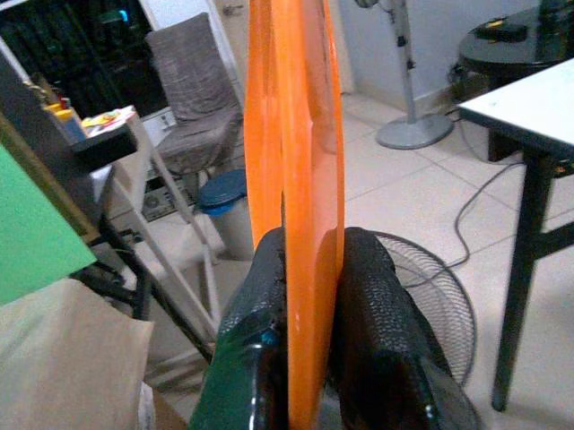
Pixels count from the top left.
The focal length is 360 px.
[request] 50 centimeters: is the spot at (23, 197) farther than that from the camera?
[reply] no
[request] Distance of the spot at (263, 138) relative to the spot at (69, 279)? No need to be exact.
[reply] 34 centimeters
[request] At what distance from the camera does the spot at (126, 379) appear? No need to be exact.
[reply] 40 centimeters
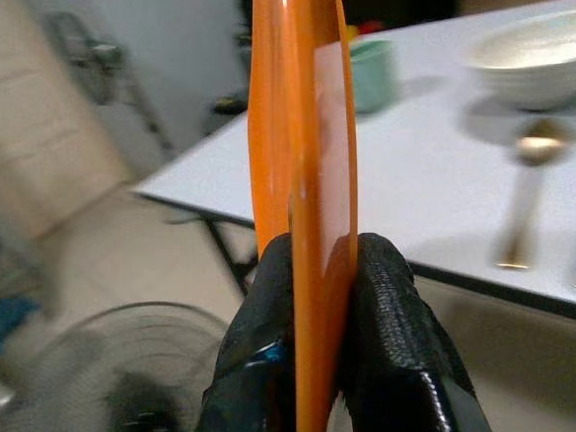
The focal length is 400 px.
[request] 60 centimeters: is the white bowl at (541, 47) farther than that from the camera?
[reply] no
[request] Distance of the white bowl at (541, 47) relative to the spoon at (527, 194)? No need to be exact.
[reply] 23 centimeters
[request] At what distance from the camera does the spot at (535, 235) appear? No need to be exact.
[reply] 27 centimeters
